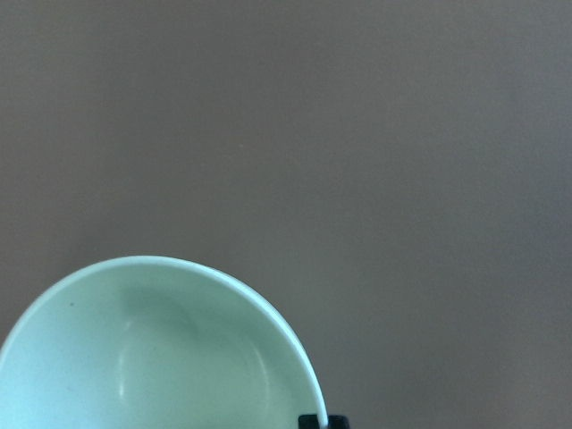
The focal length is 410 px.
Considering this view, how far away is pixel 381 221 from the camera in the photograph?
0.192 m

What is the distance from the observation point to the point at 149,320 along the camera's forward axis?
18.4 cm

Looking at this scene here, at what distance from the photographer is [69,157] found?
8.91 inches

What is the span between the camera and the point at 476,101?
0.606 feet

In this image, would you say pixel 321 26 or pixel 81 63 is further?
pixel 81 63

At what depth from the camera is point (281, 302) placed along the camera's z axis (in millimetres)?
200

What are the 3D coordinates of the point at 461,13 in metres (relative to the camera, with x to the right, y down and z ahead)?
(0.079, -0.090, 0.187)

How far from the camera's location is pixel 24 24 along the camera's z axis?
0.234 metres

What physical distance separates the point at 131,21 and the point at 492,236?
21.0 centimetres

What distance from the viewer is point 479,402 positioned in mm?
182

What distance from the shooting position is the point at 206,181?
21.0 cm

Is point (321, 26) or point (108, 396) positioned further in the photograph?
point (321, 26)

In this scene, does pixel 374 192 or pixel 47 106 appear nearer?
pixel 374 192

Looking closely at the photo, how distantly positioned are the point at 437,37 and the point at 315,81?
2.30 inches

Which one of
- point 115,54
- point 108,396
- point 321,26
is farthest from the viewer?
point 115,54

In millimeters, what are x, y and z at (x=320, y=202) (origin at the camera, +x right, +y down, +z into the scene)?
(16, -5, 198)

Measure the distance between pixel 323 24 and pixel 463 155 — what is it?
0.090m

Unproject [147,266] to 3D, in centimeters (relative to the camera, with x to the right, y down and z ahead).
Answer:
(-5.9, 2.3, 17.7)

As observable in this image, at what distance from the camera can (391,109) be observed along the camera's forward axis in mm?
192

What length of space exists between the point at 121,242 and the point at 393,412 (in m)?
0.159

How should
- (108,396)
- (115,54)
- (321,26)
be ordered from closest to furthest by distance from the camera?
(108,396)
(321,26)
(115,54)

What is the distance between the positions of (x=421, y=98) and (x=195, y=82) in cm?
11.2
